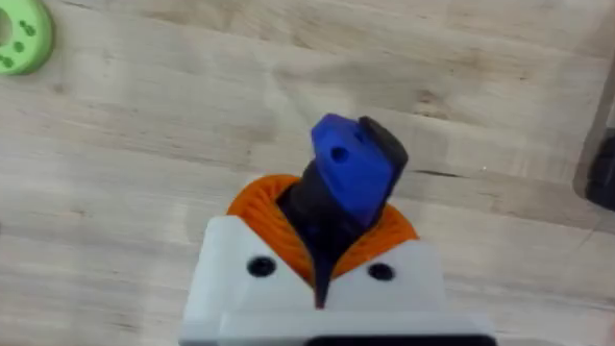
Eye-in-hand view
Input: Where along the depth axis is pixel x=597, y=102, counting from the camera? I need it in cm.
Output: 41.4 centimetres
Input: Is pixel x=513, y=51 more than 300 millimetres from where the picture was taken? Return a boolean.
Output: true
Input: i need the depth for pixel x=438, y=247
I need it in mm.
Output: 428 millimetres
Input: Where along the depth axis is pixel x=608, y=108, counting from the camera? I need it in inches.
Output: 16.4 inches
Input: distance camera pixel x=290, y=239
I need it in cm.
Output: 16.1 centimetres
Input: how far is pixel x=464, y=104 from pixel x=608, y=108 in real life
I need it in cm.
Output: 16.0 centimetres
